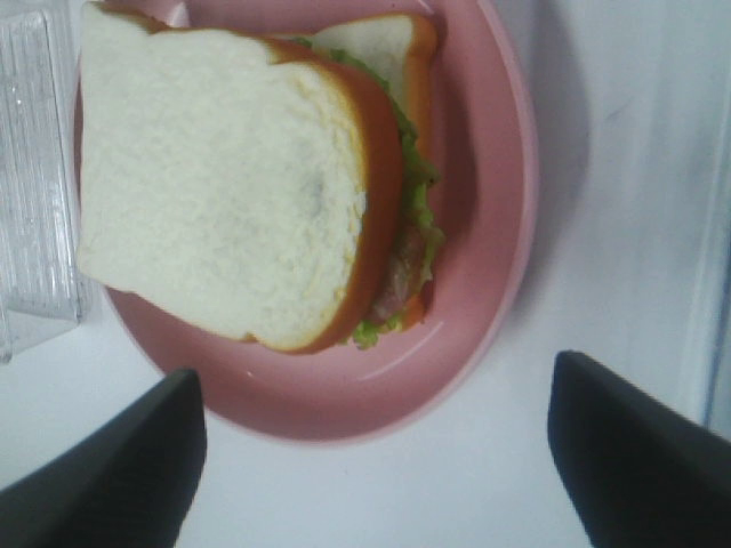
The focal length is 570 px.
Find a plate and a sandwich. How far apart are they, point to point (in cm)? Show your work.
Plate: pixel (480, 230), depth: about 19.7 cm
Sandwich: pixel (217, 183), depth: about 18.7 cm
Offset in the image plane: about 8.9 cm
Depth offset = 19.7 - 18.7 = 1.0 cm
Straight-line distance = sqrt(offset in the image plane^2 + depth offset^2) = sqrt(8.9^2 + 1.0^2) = 9.0 cm
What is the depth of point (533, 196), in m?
0.168
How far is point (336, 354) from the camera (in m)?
0.239
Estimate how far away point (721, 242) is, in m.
0.173
